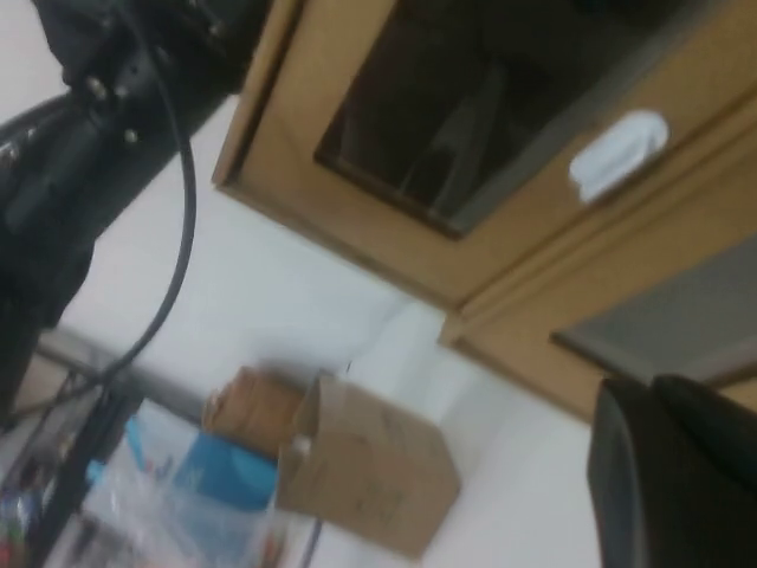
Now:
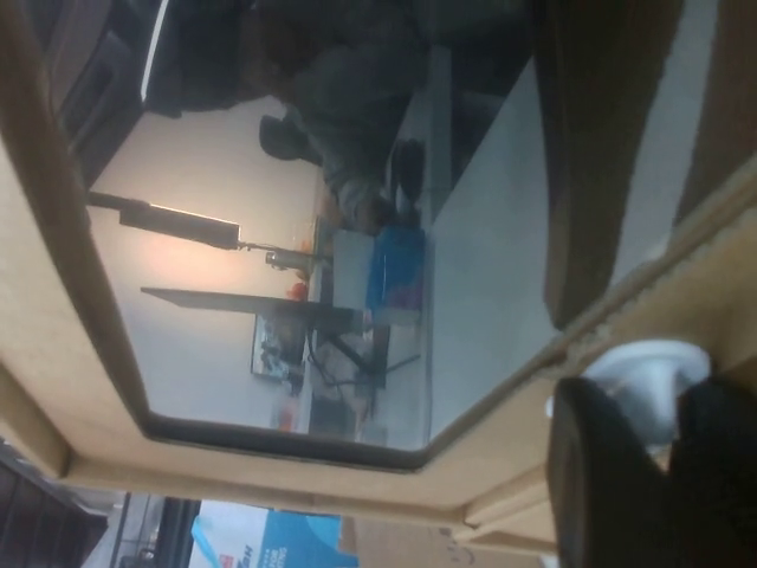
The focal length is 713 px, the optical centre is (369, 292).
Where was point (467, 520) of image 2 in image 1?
[462, 310]
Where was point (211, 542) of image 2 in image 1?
[141, 440]
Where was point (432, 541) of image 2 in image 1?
[378, 427]
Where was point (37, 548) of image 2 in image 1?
out of view
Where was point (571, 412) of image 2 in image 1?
on the gripper
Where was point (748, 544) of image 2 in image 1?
on the gripper
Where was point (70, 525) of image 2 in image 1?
out of view
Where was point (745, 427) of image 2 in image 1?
on the gripper
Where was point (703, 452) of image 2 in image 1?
on the gripper
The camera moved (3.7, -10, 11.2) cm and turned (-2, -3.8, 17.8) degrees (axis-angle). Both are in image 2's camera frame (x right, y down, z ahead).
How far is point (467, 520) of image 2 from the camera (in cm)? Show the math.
Same point in image 1: (462, 310)
Lens distortion: small
Without the rotation = (462, 310) rotated by (2, 3.8, -17.8) degrees = (507, 249)
Shift in y = 249 - 520 = -271 px
Pixels from centre = 249 - 292 = -43 px
Depth = (focal length × move down - pixels from centre × move ahead) / shift = (713 × (-10) - (-43) × 11.2) / (-271) = (-7130 - (-481.6)) / (-271) = -6648.4 / (-271) = 24.5 cm
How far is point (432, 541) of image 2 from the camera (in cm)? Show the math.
Same point in image 1: (378, 427)
Lens distortion: small
Without the rotation = (378, 427) rotated by (2, 3.8, -17.8) degrees = (462, 386)
Shift in y = 386 - 541 = -155 px
Pixels from centre = 386 - 292 = 94 px
Depth = (focal length × move down - pixels from centre × move ahead) / shift = (713 × (-10) - 94 × 11.2) / (-155) = (-7130 - 1052.8) / (-155) = -8182.8 / (-155) = 52.8 cm
